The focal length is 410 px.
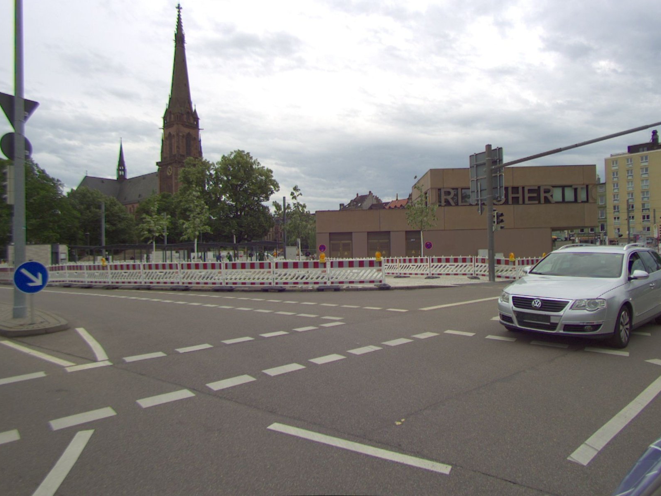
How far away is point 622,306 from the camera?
590 centimetres

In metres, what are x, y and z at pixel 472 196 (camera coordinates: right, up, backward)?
(7.13, 2.47, -20.43)

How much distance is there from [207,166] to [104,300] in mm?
70256

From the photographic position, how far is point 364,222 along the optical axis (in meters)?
32.1

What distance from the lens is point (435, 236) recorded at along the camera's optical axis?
31.9m

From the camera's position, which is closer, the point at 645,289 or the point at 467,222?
the point at 645,289

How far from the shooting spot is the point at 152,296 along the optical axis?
1434 centimetres

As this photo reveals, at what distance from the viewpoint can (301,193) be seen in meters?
25.4

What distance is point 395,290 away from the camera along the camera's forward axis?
1508cm

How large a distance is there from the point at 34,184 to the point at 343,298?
84889 mm

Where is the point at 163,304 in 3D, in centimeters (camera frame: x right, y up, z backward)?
(-468, -153, -1156)

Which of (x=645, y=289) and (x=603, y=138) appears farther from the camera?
(x=603, y=138)

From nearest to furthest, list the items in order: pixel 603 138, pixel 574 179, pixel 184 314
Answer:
pixel 184 314 → pixel 603 138 → pixel 574 179

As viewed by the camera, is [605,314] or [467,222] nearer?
[605,314]

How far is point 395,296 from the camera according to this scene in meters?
12.6

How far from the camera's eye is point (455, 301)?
10.9m

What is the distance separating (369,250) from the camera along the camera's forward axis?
32.4 metres

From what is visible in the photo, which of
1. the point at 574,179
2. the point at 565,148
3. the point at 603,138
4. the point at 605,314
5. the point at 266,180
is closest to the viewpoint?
the point at 605,314

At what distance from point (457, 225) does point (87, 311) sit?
2701cm

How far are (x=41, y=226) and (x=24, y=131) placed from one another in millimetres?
83508

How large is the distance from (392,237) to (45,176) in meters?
76.3

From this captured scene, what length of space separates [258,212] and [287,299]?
6671cm

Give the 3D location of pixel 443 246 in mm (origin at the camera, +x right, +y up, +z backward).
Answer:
(8806, 142, -31850)
